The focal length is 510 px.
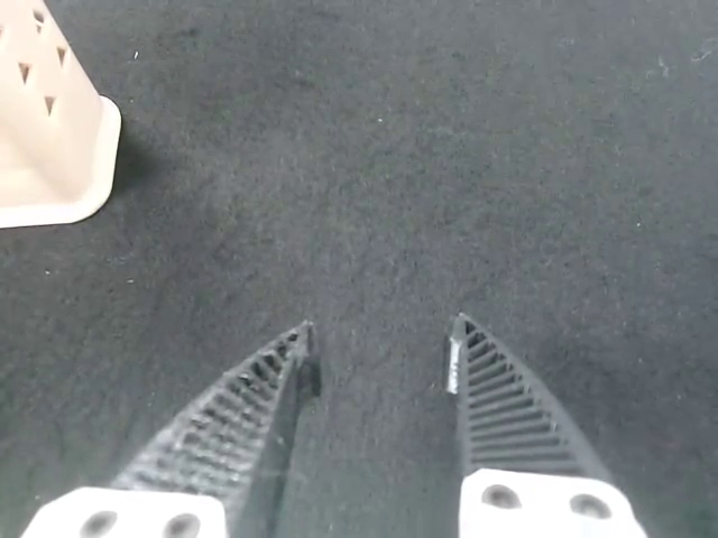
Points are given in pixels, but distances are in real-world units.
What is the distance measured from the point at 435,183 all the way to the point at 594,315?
9.2 centimetres

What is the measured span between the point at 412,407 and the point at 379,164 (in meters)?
0.12

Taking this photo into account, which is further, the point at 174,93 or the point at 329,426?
the point at 174,93

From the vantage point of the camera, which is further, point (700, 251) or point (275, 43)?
point (275, 43)

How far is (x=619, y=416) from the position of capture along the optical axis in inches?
8.01

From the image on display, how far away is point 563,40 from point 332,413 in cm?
22.9

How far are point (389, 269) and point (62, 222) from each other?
16.0cm

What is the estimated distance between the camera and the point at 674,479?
193 mm

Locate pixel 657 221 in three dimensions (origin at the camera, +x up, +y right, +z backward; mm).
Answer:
(18, 139, -233)

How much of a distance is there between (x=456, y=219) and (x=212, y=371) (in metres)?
0.13

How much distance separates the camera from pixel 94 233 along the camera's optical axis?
24.6 centimetres

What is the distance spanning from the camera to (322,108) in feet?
0.87

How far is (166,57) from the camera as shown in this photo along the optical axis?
0.932ft

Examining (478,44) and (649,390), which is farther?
(478,44)

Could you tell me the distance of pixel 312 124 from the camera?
262 mm

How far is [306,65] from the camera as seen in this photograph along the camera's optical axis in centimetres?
27.7

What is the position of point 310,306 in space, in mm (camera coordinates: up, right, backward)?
(-20, -19, -225)

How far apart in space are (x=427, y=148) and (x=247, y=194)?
0.302ft

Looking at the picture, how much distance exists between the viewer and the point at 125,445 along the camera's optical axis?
0.672 ft

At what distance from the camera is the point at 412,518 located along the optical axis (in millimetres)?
192

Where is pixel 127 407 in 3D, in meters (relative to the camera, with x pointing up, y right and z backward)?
(-0.061, -0.093, -0.212)
